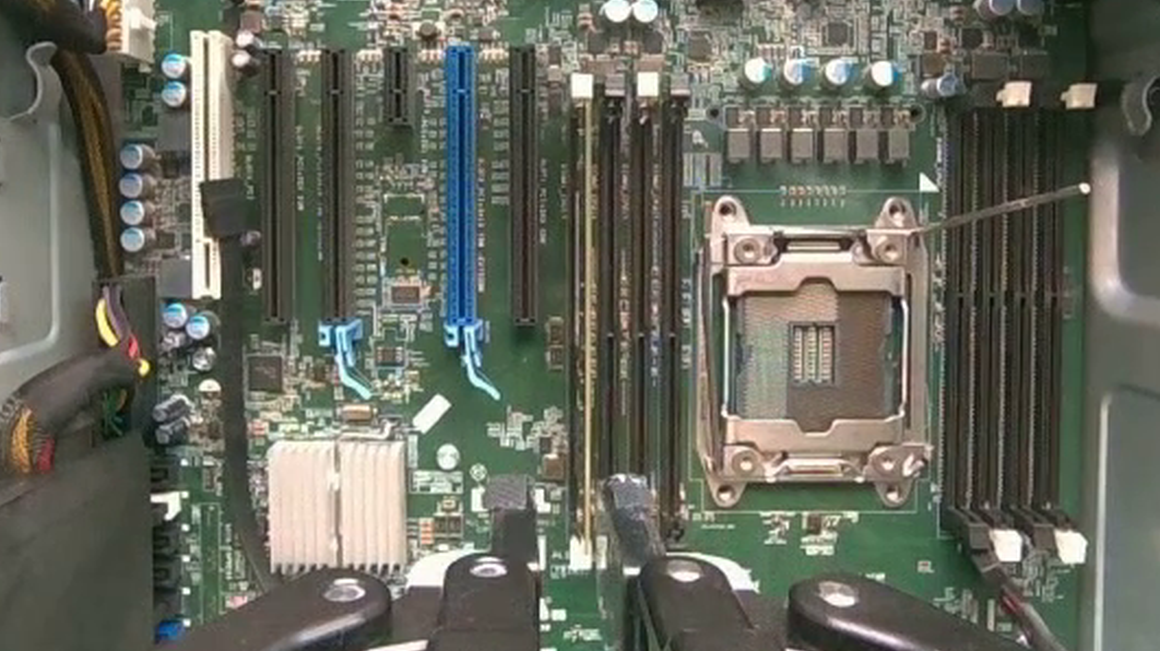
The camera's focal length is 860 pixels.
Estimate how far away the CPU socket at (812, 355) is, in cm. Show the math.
Actual size ≈ 8.3 cm
Opposite edges: (812, 228), (812, 481)
Apparent size = 481 − 228 = 253 px
Depth = focal length × actual size ÷ apparent size = 860 × 8.3 ÷ 253 = 28.2 cm
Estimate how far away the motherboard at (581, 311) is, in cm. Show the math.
Actual size ≈ 30.6 cm
Opposite edges: (164, 352), (1082, 263)
Apparent size = √((1082 − 164)² + (352 − 263)²) = 922 px
Depth = focal length × actual size ÷ apparent size = 860 × 30.6 ÷ 922 = 28.5 cm
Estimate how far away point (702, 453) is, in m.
0.29
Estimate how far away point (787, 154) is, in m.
0.28
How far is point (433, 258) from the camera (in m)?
0.29
